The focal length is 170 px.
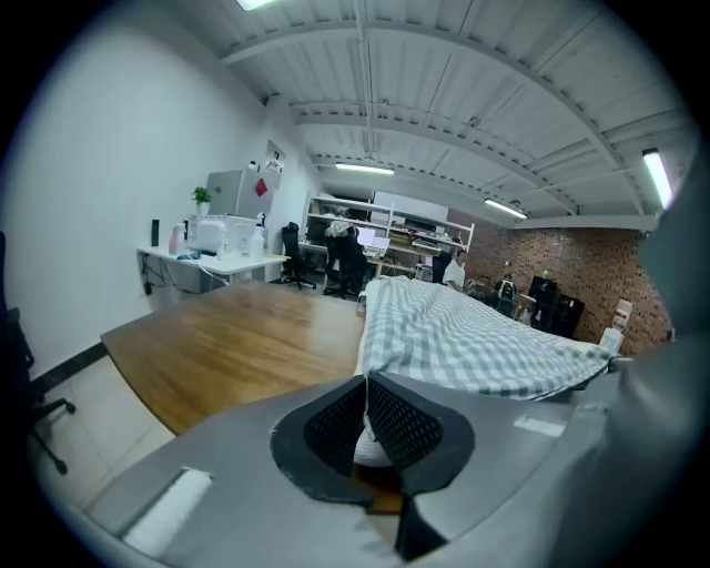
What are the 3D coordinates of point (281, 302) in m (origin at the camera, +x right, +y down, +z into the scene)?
(-0.257, 0.046, 0.526)

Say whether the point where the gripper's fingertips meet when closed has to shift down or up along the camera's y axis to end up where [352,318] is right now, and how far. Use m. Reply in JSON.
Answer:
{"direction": "down", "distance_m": 0.044}

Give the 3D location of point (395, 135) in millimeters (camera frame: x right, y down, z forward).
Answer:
(603, -2499, 2133)

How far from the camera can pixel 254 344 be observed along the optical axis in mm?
316

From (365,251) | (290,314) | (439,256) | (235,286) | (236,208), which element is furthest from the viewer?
(365,251)

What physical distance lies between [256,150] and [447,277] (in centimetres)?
325.2

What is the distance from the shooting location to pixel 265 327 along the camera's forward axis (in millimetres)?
380

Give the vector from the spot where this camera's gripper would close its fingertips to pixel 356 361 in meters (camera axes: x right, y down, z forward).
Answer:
(-0.012, 0.104, 0.233)

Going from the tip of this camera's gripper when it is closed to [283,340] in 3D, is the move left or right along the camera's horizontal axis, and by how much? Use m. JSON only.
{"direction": "left", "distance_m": 0.180}

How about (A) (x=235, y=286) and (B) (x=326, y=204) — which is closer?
(A) (x=235, y=286)

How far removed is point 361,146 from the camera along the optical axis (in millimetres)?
2661

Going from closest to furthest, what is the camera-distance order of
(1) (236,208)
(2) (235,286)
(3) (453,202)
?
(2) (235,286)
(1) (236,208)
(3) (453,202)

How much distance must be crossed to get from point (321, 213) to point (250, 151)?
2331 millimetres

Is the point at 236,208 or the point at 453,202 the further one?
the point at 453,202

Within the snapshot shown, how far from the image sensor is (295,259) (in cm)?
254.2

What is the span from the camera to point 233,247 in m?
0.881

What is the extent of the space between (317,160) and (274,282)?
2.973 meters

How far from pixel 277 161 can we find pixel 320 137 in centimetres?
127.6

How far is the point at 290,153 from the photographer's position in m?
2.072

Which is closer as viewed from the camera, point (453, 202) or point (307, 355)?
point (307, 355)

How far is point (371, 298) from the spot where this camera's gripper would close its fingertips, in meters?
0.417

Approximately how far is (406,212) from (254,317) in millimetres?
3745

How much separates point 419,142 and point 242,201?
9.166ft

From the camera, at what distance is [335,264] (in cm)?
234.1

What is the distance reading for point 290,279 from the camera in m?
2.919

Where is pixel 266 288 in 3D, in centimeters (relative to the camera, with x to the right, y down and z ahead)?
(-35.9, 0.2, 60.6)

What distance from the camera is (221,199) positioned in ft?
3.885
